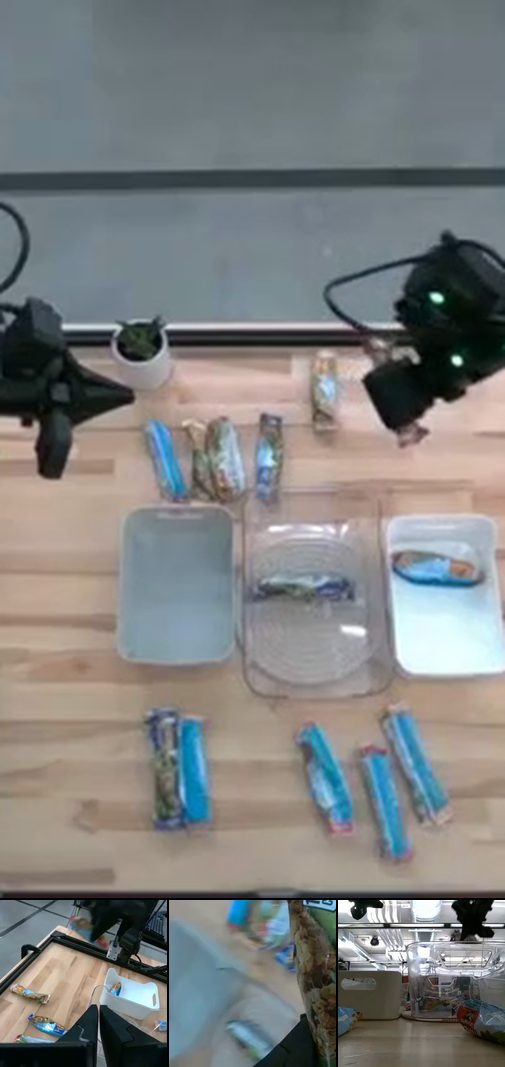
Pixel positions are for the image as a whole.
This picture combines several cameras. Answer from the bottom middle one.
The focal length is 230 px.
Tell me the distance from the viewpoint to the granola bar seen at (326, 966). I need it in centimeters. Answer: Around 6.7 cm.
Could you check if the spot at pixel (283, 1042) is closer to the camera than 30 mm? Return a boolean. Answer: false
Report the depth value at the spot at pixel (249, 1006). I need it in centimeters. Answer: About 40.2 cm from the camera.
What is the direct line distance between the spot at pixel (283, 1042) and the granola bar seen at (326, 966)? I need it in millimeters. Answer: I get 28 mm.
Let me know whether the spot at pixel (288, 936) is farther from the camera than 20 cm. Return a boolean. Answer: true
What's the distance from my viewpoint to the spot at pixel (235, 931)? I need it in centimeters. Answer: Its depth is about 43.1 cm.
